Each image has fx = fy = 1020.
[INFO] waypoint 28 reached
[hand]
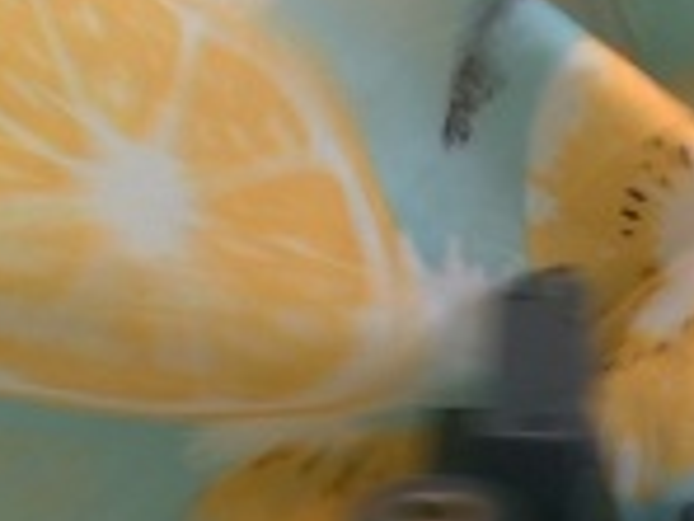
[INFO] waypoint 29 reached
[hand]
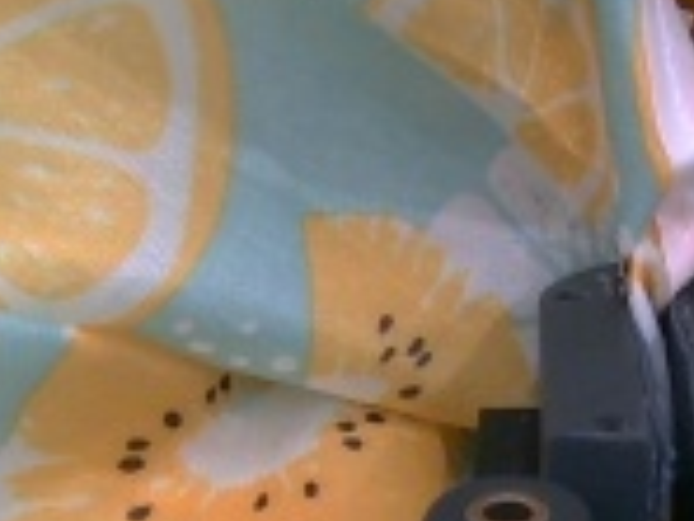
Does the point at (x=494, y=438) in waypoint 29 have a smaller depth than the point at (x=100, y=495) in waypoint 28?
Yes
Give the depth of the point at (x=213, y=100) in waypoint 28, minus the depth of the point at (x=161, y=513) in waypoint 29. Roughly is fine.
2 centimeters
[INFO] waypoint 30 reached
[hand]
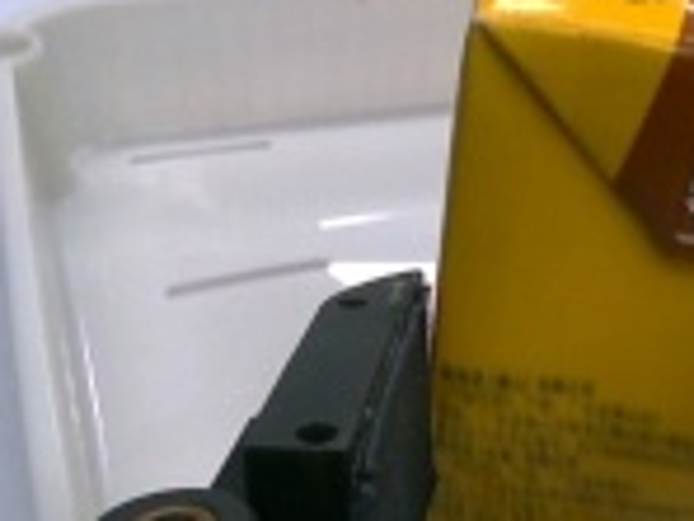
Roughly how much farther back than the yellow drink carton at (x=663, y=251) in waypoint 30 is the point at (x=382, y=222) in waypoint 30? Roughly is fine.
16 centimeters
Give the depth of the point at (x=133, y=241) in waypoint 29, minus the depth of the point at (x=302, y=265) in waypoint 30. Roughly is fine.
-14 centimeters
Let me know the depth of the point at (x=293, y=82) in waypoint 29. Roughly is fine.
11 centimeters
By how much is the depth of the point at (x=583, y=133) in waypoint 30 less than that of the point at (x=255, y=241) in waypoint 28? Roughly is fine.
3 centimeters
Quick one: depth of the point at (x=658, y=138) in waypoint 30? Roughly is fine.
8 centimeters
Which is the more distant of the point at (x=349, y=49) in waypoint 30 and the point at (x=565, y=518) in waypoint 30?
The point at (x=349, y=49) in waypoint 30
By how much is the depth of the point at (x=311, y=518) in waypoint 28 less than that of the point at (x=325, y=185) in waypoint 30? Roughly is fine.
16 centimeters
